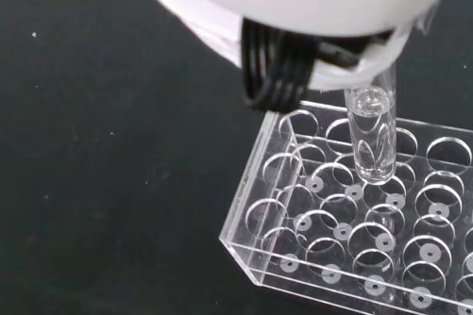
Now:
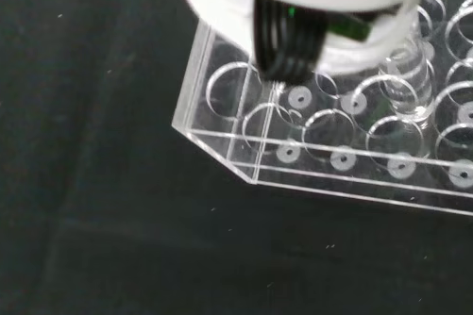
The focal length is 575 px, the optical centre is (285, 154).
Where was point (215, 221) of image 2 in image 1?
[224, 312]
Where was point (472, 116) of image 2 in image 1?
[430, 254]
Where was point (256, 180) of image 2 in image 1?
[261, 283]
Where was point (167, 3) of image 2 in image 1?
[205, 135]
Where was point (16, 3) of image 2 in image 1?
[81, 116]
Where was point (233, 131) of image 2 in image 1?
[253, 246]
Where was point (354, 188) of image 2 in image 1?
[335, 297]
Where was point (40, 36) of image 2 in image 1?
[97, 145]
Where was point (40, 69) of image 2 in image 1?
[94, 171]
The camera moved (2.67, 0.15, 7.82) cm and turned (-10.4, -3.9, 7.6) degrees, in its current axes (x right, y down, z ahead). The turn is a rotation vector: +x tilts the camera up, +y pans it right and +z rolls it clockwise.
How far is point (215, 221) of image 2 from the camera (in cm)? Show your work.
Same point in image 1: (224, 312)
Lens distortion: small
Without the rotation = (224, 312) rotated by (10.4, 3.9, -7.6) degrees = (279, 208)
Shift in x = 279 - 215 = 64 px
Pixels from centre = 279 - 285 = -6 px
Depth = (focal length * move right - pixels from centre * move ahead) / shift = (575 * 2.67 - (-6) * 7.82) / 64 = (1535.25 - (-46.92)) / 64 = 1582.17 / 64 = 24.7 cm
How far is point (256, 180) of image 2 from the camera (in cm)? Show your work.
Same point in image 1: (261, 283)
Lens distortion: small
Without the rotation = (261, 283) rotated by (10.4, 3.9, -7.6) degrees = (310, 176)
Shift in x = 310 - 256 = 54 px
Pixels from centre = 310 - 285 = 25 px
Depth = (focal length * move right - pixels from centre * move ahead) / shift = (575 * 2.67 - 25 * 7.82) / 54 = (1535.25 - 195.5) / 54 = 1339.75 / 54 = 24.8 cm
